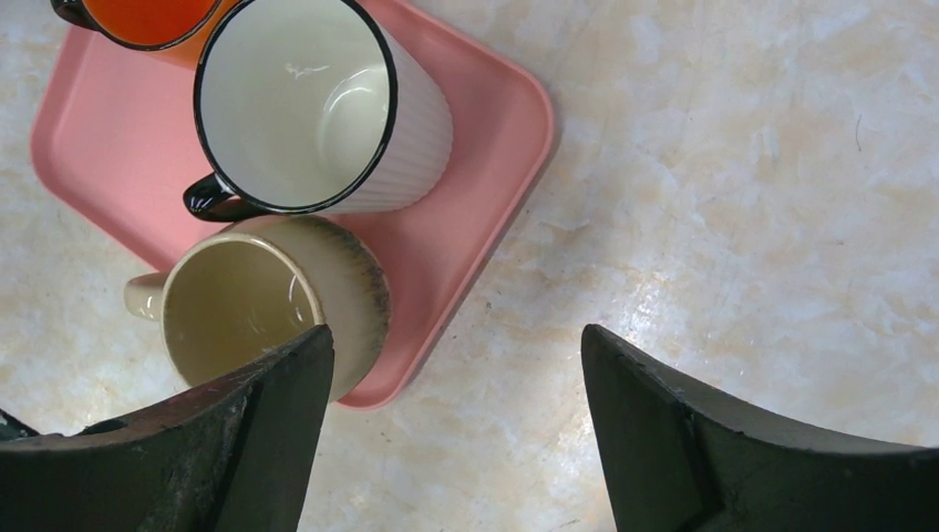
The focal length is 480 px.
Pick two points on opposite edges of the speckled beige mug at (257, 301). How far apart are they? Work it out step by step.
True size ≈ 13.4 cm
Opposite edges: (126, 288), (389, 315)
Apparent size = √((389 − 126)² + (315 − 288)²) = 264 px
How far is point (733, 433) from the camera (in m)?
0.070
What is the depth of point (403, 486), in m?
0.304
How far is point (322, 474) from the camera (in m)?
0.316
